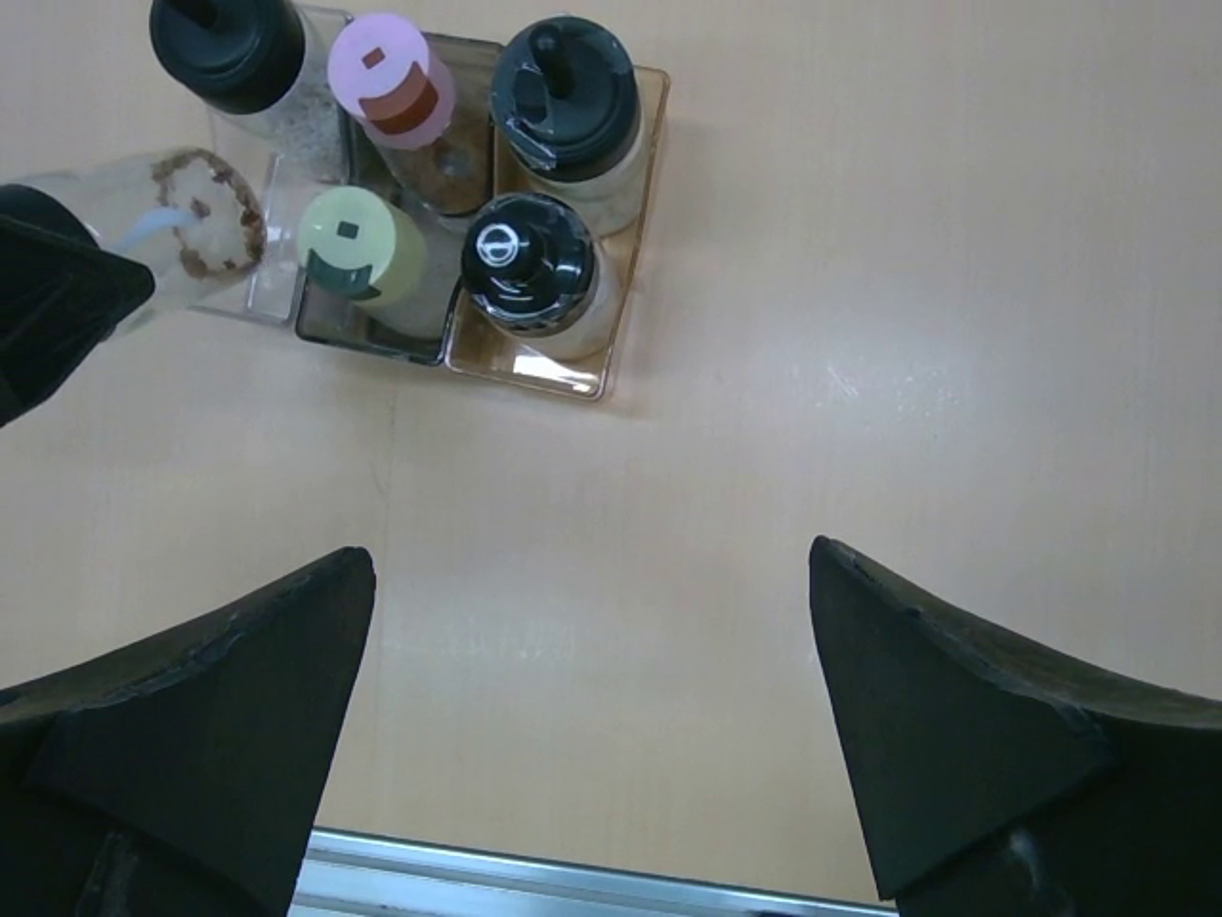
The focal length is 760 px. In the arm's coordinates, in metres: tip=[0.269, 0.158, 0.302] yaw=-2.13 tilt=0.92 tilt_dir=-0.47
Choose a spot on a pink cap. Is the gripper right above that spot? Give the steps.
Pink cap: pixel (388, 77)
Where the gripper would land: (666, 519)
Offset right in the picture ≈ -0.109 m
Offset up in the picture ≈ 0.191 m
Picture right, in the arm's axes = (cos(yaw), sin(yaw)) = (cos(-2.13), sin(-2.13)) = (-0.531, -0.848)
Picture up, in the arm's axes = (-sin(yaw), cos(yaw)) = (0.848, -0.531)
Move = offset right × picture right + offset up × picture up = -0.109 × (-0.531, -0.848) + 0.191 × (0.848, -0.531) = (0.220, -0.009) m
New position = tip + move = (0.269, 0.158) + (0.220, -0.009) = (0.489, 0.149) m
Length of the move = √(0.220² + (-0.009)²) = 0.220 m
Lined up (within 0.02 m)? 0.220 ≥ 0.02, so no
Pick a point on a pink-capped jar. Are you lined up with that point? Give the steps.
Pink-capped jar: pixel (426, 123)
Where the gripper would land: (666, 519)
Offset right in the picture ≈ -0.099 m
Offset up in the picture ≈ 0.180 m
Picture right, in the arm's axes = (cos(yaw), sin(yaw)) = (cos(-2.13), sin(-2.13)) = (-0.531, -0.848)
Picture up, in the arm's axes = (-sin(yaw), cos(yaw)) = (0.848, -0.531)
Move = offset right × picture right + offset up × picture up = -0.099 × (-0.531, -0.848) + 0.180 × (0.848, -0.531) = (0.205, -0.012) m
New position = tip + move = (0.269, 0.158) + (0.205, -0.012) = (0.474, 0.146) m
Length of the move = √(0.205² + (-0.012)²) = 0.205 m
Lined up (within 0.02 m)? 0.205 ≥ 0.02, so no
